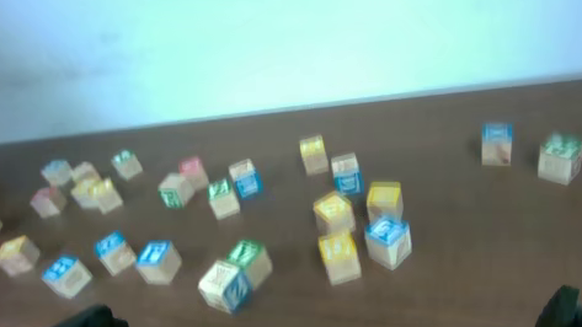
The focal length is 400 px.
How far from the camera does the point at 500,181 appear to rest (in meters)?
0.414

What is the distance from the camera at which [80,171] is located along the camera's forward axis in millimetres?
635

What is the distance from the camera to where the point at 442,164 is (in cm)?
46.3

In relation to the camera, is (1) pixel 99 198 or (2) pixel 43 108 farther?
(2) pixel 43 108

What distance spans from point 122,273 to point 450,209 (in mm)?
368

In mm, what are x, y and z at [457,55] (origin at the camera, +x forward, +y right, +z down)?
(569, 239, -155)

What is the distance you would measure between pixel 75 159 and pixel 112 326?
760 mm

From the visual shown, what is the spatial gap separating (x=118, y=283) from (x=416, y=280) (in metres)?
0.319

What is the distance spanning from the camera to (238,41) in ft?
2.113

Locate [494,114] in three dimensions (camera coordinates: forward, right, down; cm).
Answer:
(51.7, 26.9, -6.4)

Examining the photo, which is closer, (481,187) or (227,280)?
(227,280)

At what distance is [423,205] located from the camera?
16.28 inches

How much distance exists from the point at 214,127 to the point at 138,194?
18.7 cm

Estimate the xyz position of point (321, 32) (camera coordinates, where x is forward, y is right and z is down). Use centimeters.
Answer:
(60.1, 4.7, -19.4)

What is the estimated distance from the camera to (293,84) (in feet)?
2.176

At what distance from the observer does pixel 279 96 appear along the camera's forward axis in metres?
0.685

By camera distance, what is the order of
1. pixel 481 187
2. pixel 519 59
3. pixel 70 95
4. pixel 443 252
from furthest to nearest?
1. pixel 70 95
2. pixel 519 59
3. pixel 481 187
4. pixel 443 252

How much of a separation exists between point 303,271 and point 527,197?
235mm

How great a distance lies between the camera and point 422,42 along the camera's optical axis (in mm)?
571

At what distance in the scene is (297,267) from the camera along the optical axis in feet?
1.284

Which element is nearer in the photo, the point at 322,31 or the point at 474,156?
the point at 474,156

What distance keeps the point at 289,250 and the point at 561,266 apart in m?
0.247

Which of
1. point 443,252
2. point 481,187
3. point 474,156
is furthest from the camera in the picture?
point 474,156
